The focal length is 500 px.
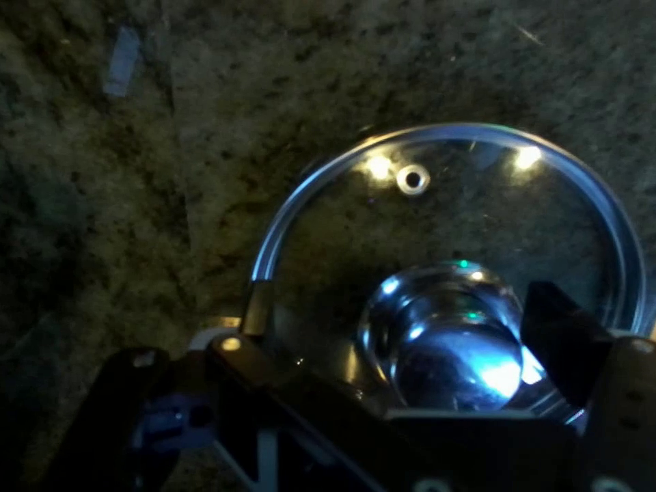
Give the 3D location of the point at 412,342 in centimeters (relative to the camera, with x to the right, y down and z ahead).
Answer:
(2.7, 3.1, 16.3)

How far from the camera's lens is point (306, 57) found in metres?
0.176

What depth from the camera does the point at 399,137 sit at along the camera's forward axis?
18.1 cm

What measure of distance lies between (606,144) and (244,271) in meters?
0.145

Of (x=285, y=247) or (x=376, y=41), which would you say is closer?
(x=376, y=41)

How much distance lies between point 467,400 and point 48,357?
0.184 metres

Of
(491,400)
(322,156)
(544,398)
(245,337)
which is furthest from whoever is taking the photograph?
(544,398)

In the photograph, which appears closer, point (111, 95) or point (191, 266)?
point (111, 95)

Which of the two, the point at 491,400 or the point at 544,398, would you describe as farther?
the point at 544,398

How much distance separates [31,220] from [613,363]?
0.207m

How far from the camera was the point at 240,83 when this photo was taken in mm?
180

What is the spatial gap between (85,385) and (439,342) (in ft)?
0.552

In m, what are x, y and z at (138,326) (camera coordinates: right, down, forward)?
(-0.084, 0.036, 0.218)

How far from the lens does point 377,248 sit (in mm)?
203

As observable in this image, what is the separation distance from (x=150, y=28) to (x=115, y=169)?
2.14 inches

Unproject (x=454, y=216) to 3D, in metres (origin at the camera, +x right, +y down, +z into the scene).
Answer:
(0.049, -0.011, 0.197)

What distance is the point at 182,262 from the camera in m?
0.206

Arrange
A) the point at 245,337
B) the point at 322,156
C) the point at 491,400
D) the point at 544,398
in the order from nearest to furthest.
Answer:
the point at 245,337 < the point at 491,400 < the point at 322,156 < the point at 544,398

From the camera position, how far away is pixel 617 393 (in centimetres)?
9.5

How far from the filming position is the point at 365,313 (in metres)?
0.188

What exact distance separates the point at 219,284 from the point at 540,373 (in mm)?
144

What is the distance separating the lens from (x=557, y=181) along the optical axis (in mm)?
191

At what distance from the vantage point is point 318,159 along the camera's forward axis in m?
0.190
